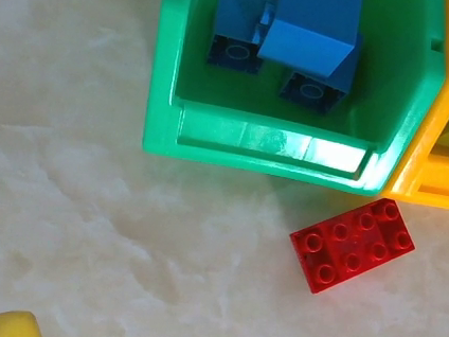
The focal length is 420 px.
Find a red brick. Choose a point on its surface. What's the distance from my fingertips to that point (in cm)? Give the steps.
Where the fingertips would meet: at (247, 336), depth ≈ 9.4 cm
Red brick: at (353, 243), depth ≈ 21.4 cm
Forward = object depth − fingertip depth = 21.4 − 9.4 = 12.0 cm
Right of the fingertips ≈ 5.5 cm
Down from the fingertips ≈ -0.4 cm
Distance = √(forward² + right² + down²) = √(12.0² + 5.5² + (-0.4)²) = 13.2 cm
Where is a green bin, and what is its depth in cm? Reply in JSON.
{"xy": [262, 144], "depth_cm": 19.6}
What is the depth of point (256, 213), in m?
0.226
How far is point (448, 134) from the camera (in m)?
0.239
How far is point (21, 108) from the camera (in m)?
0.209
